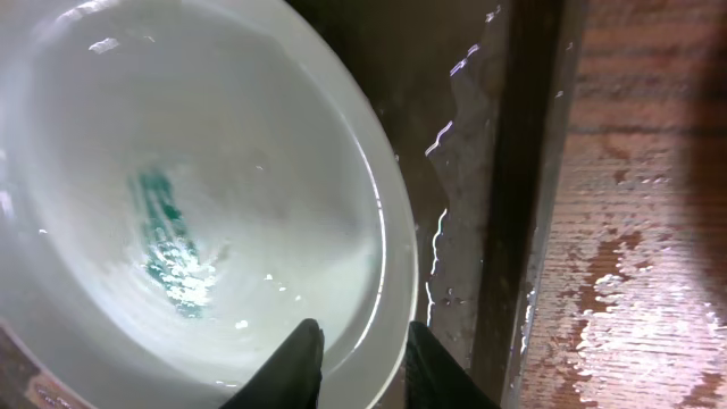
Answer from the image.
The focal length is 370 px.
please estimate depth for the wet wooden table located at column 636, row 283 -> 11.4 cm or so.
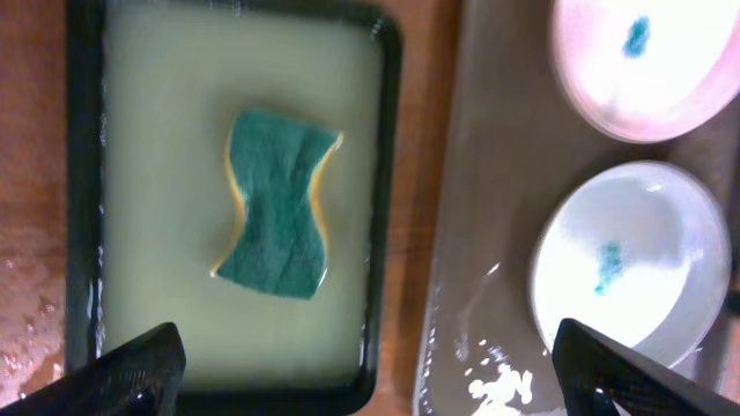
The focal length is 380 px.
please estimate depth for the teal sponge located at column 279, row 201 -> 24.6 cm or so.
